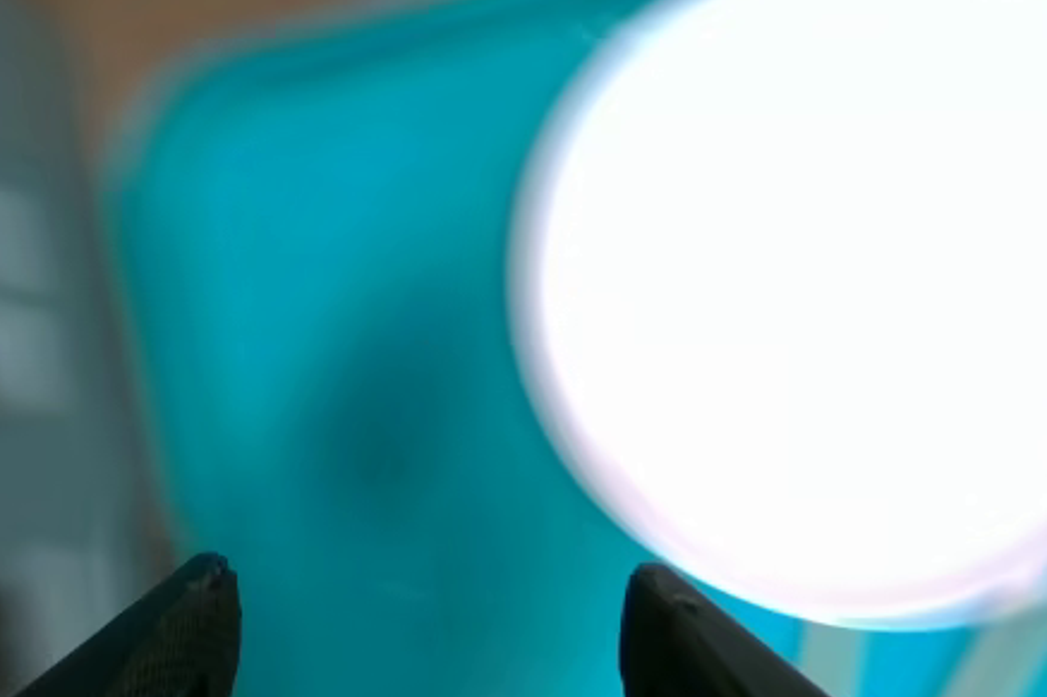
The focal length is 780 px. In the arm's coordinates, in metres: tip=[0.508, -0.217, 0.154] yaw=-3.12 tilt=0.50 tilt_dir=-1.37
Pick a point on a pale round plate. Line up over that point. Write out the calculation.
Pale round plate: pixel (861, 281)
Where the gripper would land: (473, 443)
Gap right in the image ≈ 0.114 m
Gap up in the image ≈ 0.051 m
Image right, in the arm's axes = (cos(yaw), sin(yaw)) = (cos(-3.12), sin(-3.12)) = (-1.000, -0.022)
Image up, in the arm's axes = (-sin(yaw), cos(yaw)) = (0.022, -1.000)
Move = gap right · image right + gap up · image up = 0.114 · (-1.000, -0.022) + 0.051 · (0.022, -1.000) = (-0.113, -0.054) m
Target = tip + move = (0.508, -0.217) + (-0.113, -0.054) = (0.395, -0.271) m
Distance to move = √((-0.113)² + (-0.054)²) = 0.125 m
Lined up before the move (within 0.02 m)? 0.125 ≥ 0.02, so no
